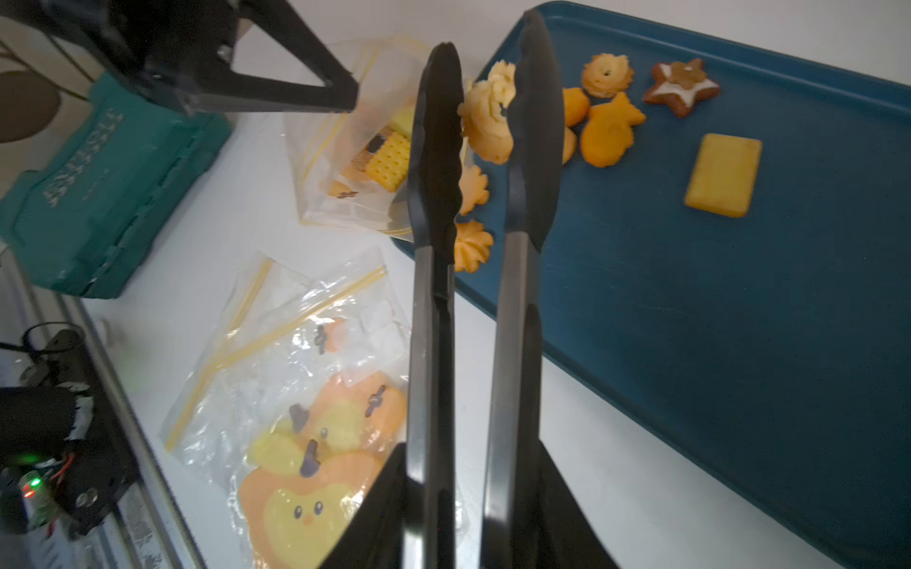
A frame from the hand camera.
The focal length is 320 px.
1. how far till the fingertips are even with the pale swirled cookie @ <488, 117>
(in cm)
Roughly 6.3 cm.
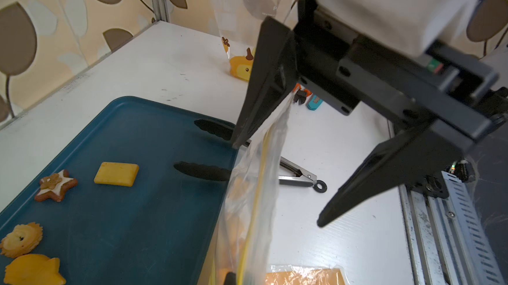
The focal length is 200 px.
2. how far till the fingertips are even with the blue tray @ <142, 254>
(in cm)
Roughly 11.4 cm.
